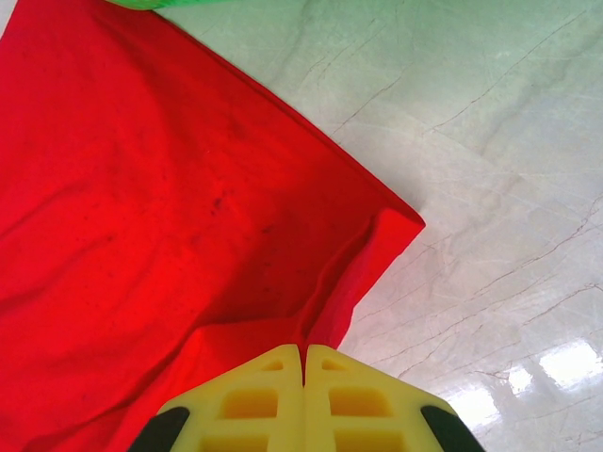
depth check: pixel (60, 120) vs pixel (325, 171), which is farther pixel (60, 120)
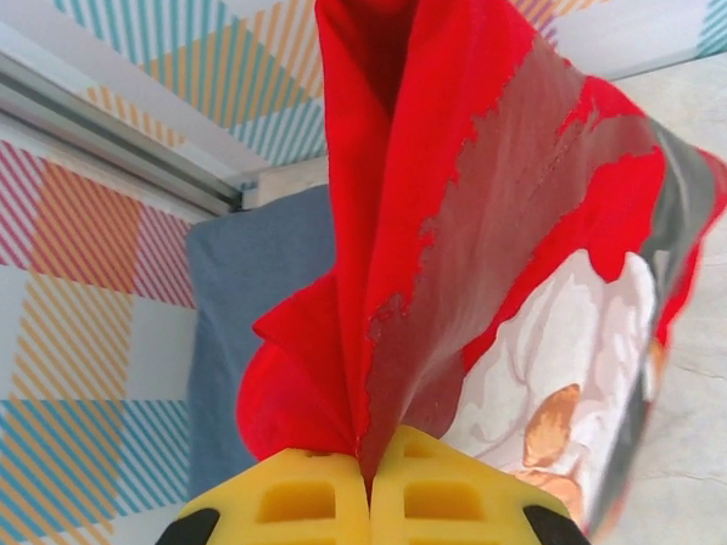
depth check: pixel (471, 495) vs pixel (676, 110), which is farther pixel (676, 110)
